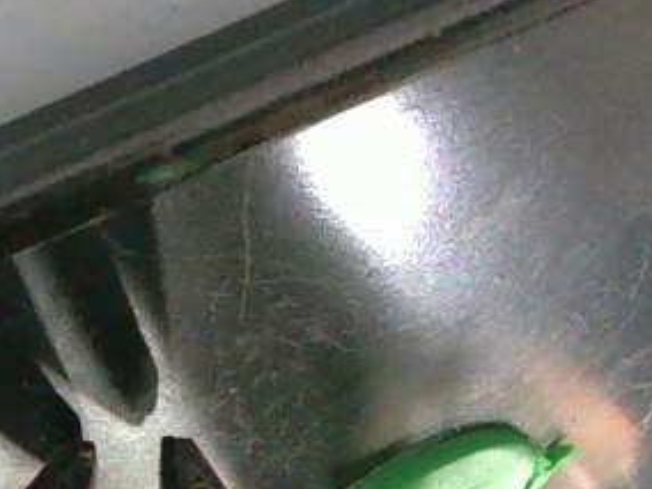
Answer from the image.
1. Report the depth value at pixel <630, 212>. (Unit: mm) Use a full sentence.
In camera coordinates, pixel <630, 212> has a depth of 178 mm.
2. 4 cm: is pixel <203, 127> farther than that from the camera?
yes
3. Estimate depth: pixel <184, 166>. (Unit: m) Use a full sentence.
The depth of pixel <184, 166> is 0.085 m.
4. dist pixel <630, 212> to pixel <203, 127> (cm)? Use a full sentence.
From pixel <630, 212> to pixel <203, 127> it is 11.1 cm.
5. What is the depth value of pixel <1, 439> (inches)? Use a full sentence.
Relative to the camera, pixel <1, 439> sits at a depth of 5.1 in.
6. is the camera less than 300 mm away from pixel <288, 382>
yes
